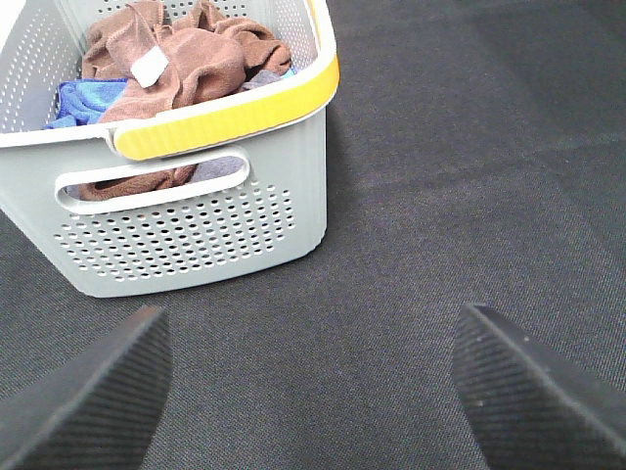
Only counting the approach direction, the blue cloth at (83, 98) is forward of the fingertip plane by 15 inches.
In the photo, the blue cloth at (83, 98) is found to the left of the gripper.
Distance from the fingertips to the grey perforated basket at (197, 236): 10 inches.
